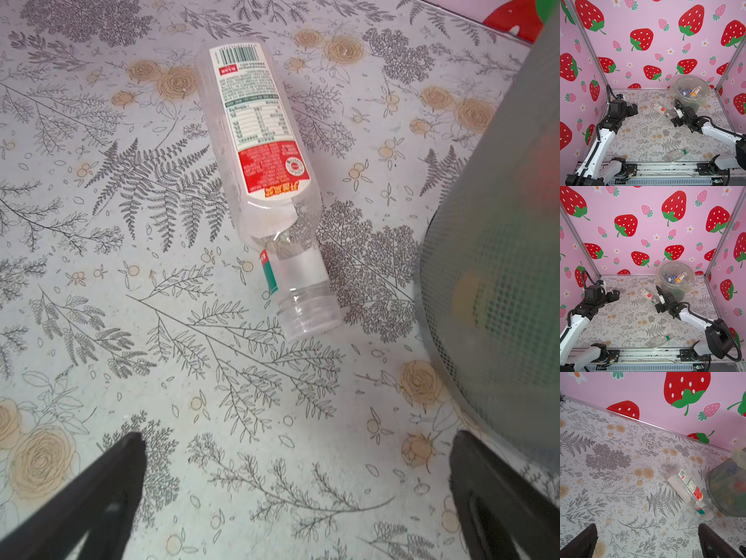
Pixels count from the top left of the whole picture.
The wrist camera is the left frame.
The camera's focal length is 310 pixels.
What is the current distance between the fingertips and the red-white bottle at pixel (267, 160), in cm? Approximately 15.9 cm.
